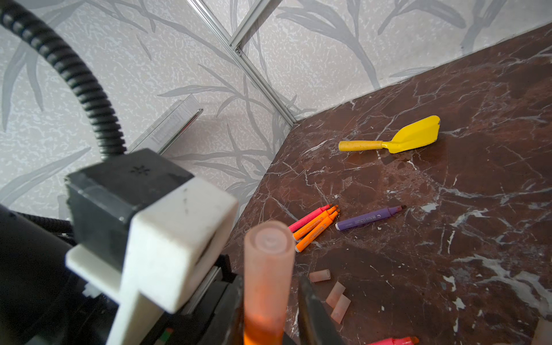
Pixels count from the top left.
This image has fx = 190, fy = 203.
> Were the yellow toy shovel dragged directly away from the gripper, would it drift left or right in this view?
Right.
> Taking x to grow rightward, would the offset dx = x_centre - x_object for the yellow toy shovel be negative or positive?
Negative.
